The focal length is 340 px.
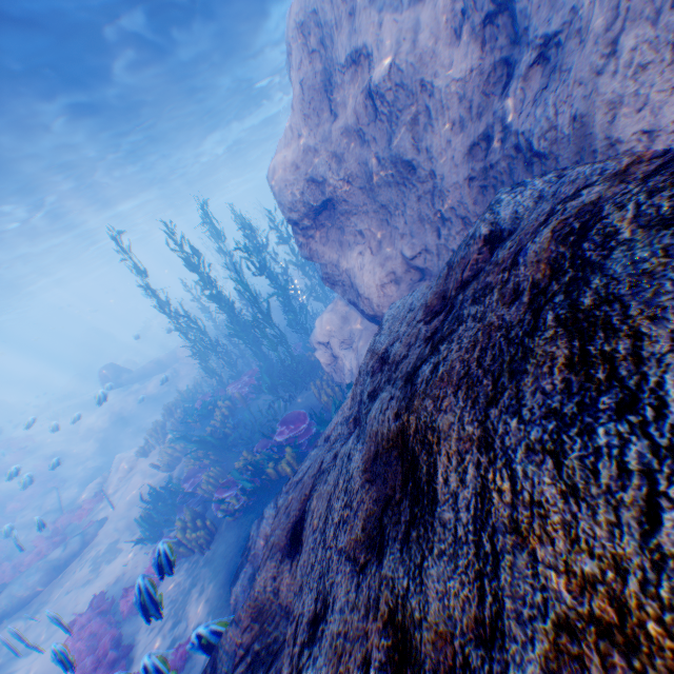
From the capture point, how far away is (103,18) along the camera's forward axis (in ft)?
30.1

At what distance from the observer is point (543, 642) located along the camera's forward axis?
977 mm

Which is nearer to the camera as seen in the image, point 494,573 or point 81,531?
point 494,573

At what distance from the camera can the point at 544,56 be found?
13.9ft

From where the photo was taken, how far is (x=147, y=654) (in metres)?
4.23

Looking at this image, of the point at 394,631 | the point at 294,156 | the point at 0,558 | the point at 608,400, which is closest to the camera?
the point at 608,400

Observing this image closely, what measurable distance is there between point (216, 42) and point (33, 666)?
20.9 meters

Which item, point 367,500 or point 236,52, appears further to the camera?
point 236,52

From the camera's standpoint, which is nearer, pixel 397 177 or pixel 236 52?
pixel 397 177

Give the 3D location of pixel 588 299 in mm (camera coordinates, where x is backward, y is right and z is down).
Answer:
(-1312, 978, -146)

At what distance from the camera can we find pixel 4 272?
26.2m

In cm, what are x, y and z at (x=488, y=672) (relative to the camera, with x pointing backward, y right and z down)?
(-107, 48, 106)

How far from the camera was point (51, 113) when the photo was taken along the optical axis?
11625mm

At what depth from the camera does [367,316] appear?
8531 mm

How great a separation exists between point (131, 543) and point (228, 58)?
64.2 feet

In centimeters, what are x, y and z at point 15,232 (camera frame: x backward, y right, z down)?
(-1983, -1893, -617)

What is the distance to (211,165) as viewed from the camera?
31406 millimetres

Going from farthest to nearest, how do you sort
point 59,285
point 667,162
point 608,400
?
point 59,285
point 667,162
point 608,400

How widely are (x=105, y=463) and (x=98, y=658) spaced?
17.6 m

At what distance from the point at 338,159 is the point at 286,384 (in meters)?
7.48

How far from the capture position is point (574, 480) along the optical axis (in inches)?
42.0

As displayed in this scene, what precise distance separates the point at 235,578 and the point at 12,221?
22.4m

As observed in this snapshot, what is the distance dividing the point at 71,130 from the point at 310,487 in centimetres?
1705
